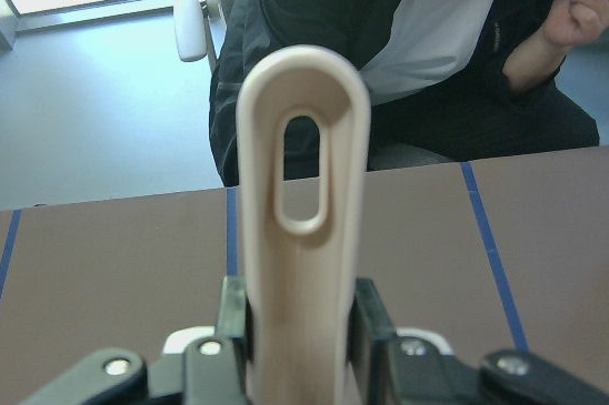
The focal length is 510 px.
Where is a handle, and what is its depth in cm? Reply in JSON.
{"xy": [299, 261], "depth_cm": 14.6}
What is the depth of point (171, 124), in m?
1.582
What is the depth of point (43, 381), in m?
0.450
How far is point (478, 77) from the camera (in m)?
0.916
